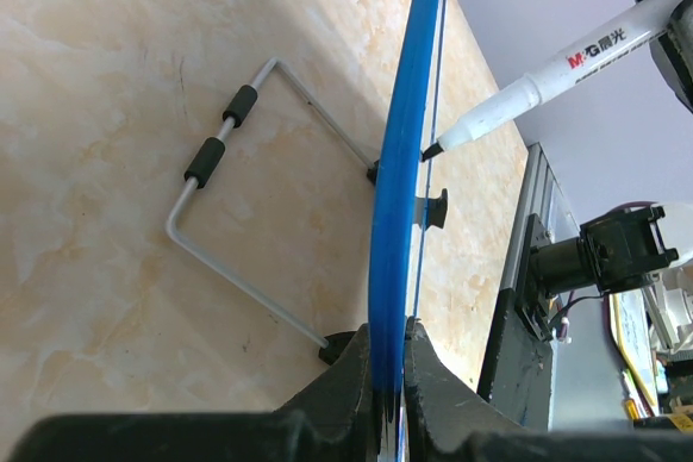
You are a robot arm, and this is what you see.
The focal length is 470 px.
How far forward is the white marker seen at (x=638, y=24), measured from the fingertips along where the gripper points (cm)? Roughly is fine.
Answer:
Roughly 5 cm
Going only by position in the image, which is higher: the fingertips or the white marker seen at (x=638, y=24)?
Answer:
The white marker seen at (x=638, y=24)
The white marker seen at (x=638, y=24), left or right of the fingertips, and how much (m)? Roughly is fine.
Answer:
Right by 0.07 m
